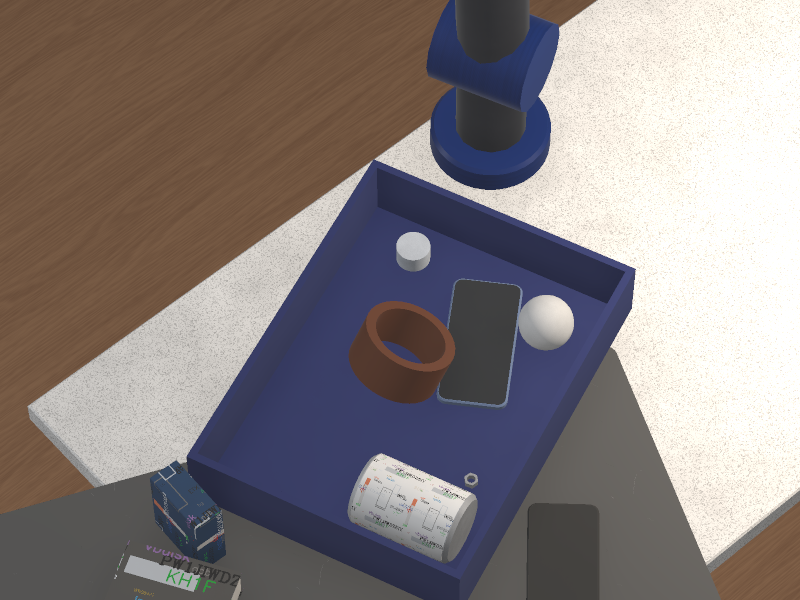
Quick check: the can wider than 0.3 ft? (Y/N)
N

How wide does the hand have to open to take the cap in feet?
0.1 ft

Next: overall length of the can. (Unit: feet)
0.4 ft

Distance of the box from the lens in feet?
10.7 ft

